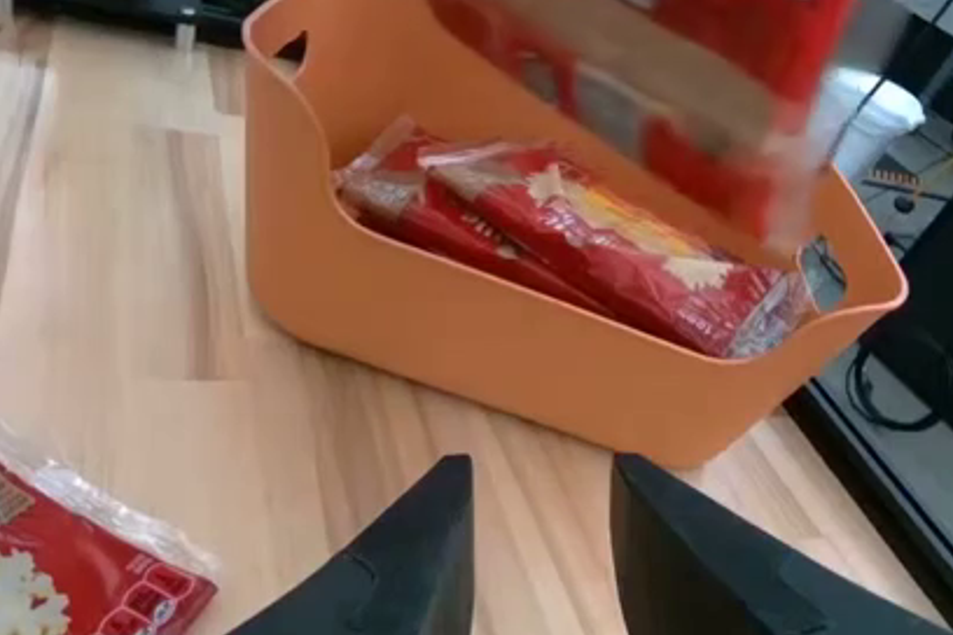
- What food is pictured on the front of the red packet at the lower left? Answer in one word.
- Popcorn
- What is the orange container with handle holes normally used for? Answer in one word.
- Storage
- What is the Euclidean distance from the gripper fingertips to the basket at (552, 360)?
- 20.6 centimetres
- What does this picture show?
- A gripper's two dark fingers point toward an orange bin holding red plastic-wrapped packets on a wooden surface, with another red packet at the lower left and a blurry red item above the bin.
